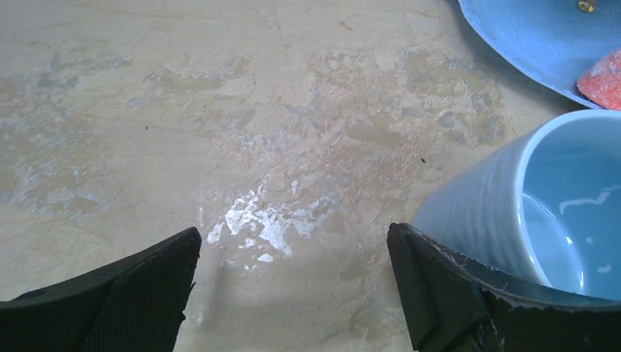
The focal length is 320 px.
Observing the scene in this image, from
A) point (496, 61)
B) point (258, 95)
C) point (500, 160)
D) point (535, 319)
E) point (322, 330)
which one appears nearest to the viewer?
point (535, 319)

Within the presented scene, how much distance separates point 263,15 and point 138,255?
20.6 cm

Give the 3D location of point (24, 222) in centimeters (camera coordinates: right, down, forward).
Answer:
(-16.4, 2.5, 17.6)

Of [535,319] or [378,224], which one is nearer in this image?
[535,319]

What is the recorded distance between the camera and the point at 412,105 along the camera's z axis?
0.733 feet

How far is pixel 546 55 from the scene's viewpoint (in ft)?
0.799

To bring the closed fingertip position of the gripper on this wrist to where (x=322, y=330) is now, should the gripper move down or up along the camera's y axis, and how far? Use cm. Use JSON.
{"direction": "down", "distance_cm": 5.6}

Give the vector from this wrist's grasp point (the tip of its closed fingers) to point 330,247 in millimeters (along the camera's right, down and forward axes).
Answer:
(17, 15, 35)

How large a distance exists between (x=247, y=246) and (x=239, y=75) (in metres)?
0.120

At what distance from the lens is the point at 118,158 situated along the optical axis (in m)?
0.193

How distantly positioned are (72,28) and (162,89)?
8.8cm

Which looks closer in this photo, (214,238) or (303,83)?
(214,238)

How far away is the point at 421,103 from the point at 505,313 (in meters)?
0.182

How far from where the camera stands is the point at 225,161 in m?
0.198

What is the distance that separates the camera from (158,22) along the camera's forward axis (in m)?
0.234

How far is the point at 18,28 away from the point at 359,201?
0.881ft

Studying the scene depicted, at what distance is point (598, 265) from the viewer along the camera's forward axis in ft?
0.509

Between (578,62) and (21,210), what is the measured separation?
39.5cm

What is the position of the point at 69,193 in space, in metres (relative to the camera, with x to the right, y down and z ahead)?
(-0.145, 0.009, 0.183)

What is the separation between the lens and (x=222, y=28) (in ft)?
0.774

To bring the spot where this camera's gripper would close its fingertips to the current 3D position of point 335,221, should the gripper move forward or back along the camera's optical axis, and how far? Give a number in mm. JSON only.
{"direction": "forward", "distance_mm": 41}

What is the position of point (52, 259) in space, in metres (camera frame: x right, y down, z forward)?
(-0.144, 0.044, 0.170)

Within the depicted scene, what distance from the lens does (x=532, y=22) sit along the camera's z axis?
25.7 cm

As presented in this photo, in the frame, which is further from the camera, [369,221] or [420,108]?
[420,108]

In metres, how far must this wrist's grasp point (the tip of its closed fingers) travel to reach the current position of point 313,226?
0.040

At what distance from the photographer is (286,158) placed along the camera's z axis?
0.201m

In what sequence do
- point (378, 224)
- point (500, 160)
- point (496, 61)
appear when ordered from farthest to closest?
1. point (496, 61)
2. point (378, 224)
3. point (500, 160)
